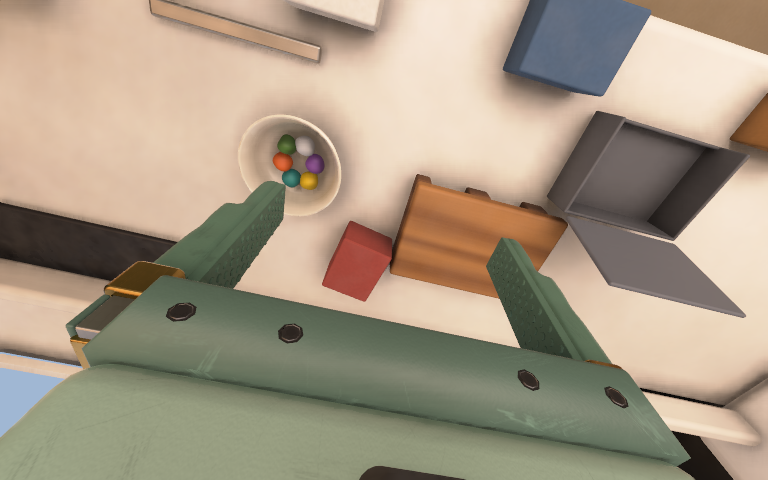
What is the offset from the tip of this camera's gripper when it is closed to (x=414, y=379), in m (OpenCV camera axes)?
(0.001, 0.033, -0.097)

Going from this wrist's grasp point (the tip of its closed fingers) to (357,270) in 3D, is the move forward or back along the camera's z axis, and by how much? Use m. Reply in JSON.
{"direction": "forward", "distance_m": 0.254}

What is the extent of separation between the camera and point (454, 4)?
0.298 m

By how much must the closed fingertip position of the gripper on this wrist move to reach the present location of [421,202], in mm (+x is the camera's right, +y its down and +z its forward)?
(42, -40, 209)

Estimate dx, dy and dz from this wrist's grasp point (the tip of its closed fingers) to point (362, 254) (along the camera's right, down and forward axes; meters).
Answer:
(-0.033, 0.026, 0.240)

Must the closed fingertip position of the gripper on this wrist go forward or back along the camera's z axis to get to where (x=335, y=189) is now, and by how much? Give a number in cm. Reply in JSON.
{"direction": "forward", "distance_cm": 20.0}

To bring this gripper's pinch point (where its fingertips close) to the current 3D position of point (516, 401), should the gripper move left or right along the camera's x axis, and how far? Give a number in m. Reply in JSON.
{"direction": "right", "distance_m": 0.021}

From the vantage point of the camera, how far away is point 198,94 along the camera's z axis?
35.1 cm

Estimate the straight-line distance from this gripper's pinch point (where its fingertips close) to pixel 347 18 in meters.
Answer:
0.226

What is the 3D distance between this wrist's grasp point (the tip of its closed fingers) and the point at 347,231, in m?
0.252

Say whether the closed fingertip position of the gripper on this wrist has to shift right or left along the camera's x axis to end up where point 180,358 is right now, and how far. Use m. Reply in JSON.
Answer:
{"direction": "left", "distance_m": 0.038}

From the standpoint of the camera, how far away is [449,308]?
0.509 m

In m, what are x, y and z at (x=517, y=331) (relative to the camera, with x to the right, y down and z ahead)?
(0.055, 0.037, 0.120)

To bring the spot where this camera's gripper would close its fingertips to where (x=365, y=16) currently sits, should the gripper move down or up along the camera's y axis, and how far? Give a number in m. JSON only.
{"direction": "up", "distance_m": 0.193}

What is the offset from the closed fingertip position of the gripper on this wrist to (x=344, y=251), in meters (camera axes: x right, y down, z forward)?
(-0.057, 0.022, 0.239)

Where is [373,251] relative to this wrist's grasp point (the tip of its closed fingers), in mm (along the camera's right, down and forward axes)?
(-18, 22, 238)

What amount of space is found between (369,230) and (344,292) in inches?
3.83

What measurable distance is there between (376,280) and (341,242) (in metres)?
0.074

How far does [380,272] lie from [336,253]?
0.216 ft

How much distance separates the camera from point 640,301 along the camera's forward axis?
0.484m
